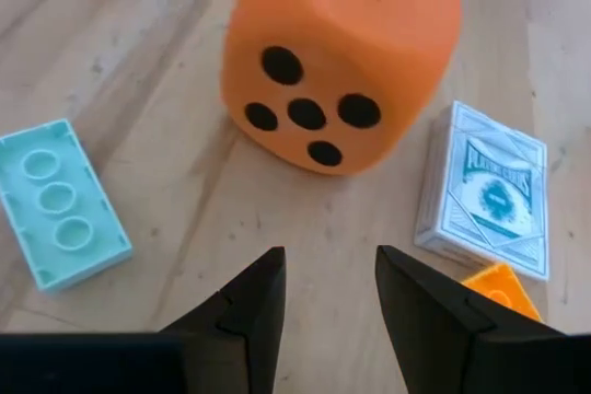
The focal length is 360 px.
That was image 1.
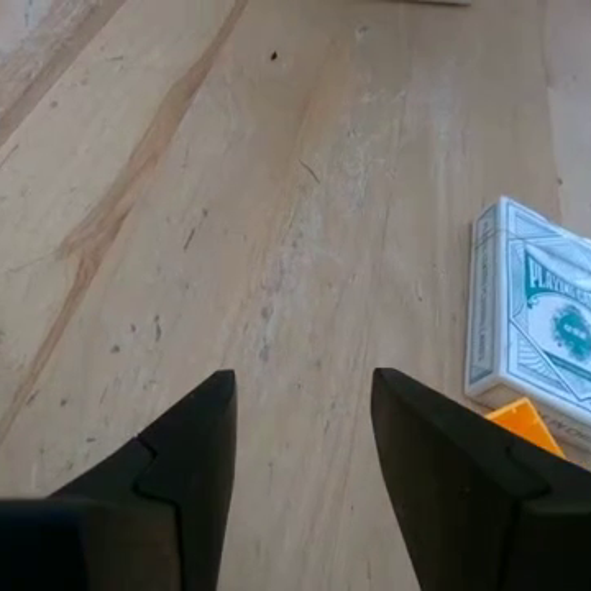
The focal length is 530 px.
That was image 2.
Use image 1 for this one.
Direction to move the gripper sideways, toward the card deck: right.
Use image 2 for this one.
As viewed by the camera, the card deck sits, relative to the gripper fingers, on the right.
